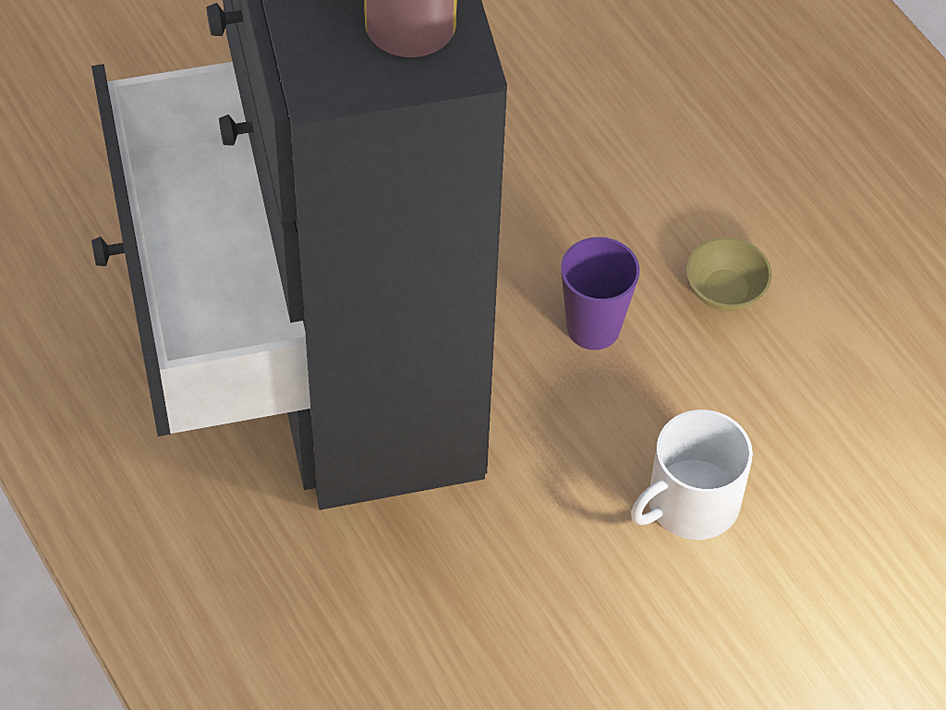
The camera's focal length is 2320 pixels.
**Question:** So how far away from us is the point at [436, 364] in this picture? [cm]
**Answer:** 208

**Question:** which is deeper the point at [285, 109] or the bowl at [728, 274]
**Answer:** bowl at [728, 274]

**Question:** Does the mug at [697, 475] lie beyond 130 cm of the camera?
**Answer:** Yes

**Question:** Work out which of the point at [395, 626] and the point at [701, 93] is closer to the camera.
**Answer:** point at [395, 626]

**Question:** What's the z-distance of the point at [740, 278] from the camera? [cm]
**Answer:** 241

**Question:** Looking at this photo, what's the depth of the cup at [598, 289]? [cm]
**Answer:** 237

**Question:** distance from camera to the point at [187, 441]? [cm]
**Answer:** 229

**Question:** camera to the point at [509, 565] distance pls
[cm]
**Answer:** 223

